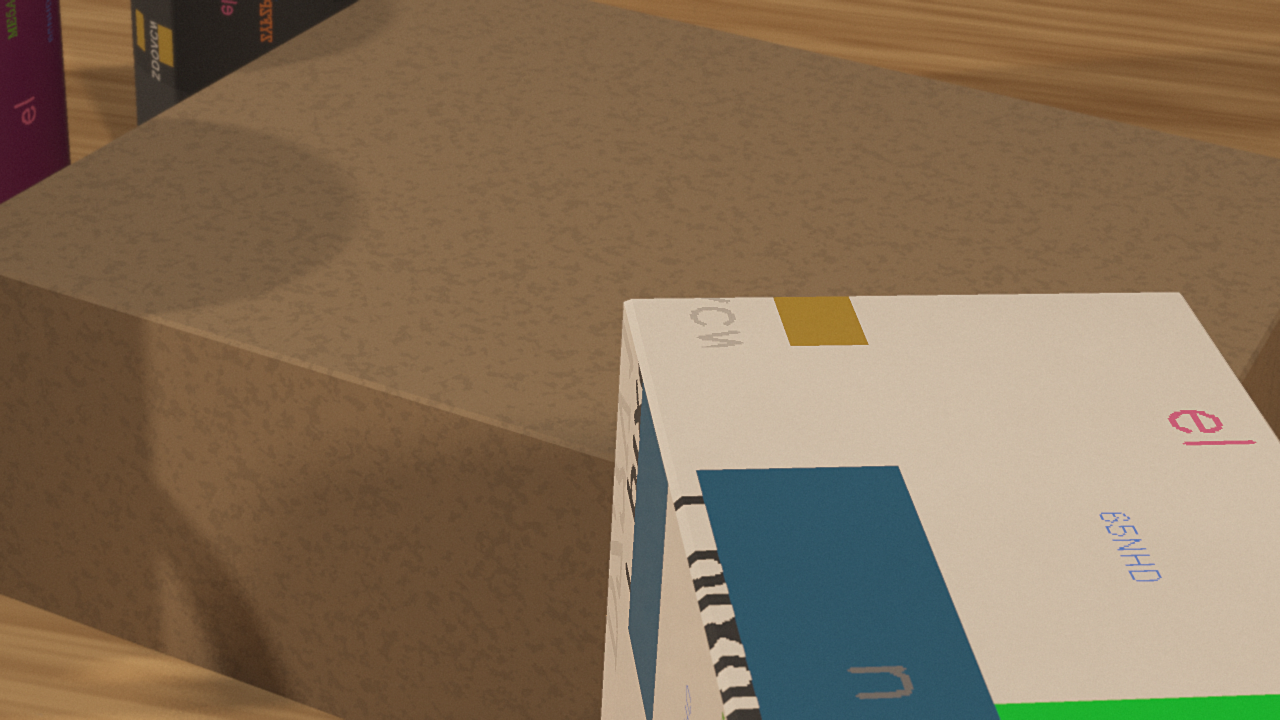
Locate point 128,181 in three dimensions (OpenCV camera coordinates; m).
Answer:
(-0.103, -0.036, 0.494)

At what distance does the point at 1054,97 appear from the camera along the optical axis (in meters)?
0.75

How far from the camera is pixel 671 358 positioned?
268 mm

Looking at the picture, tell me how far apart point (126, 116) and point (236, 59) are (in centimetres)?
10.3

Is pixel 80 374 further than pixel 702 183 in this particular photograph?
No

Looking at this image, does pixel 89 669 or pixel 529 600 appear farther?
pixel 89 669

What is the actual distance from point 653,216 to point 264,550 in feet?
0.34

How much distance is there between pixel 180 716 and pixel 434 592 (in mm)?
62

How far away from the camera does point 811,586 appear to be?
0.759 ft

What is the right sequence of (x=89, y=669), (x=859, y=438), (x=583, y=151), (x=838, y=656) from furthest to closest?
(x=583, y=151), (x=89, y=669), (x=859, y=438), (x=838, y=656)

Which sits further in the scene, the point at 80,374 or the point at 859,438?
the point at 80,374

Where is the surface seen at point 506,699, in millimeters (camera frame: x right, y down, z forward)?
(-24, 62, 446)

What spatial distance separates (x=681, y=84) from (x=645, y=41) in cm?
2.6

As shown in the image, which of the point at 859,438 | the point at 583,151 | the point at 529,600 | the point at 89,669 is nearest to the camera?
the point at 859,438

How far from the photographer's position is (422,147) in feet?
1.69

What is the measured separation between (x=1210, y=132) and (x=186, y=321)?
0.39 meters

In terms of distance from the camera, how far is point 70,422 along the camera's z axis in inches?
18.39

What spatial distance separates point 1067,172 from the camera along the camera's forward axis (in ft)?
1.71

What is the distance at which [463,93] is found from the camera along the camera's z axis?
0.54 m

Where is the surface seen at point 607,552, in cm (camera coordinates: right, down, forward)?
(-0.6, 3.3, 42.1)

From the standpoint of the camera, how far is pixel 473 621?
0.44m

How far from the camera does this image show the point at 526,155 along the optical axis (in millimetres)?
515

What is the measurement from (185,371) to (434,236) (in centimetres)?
6.0
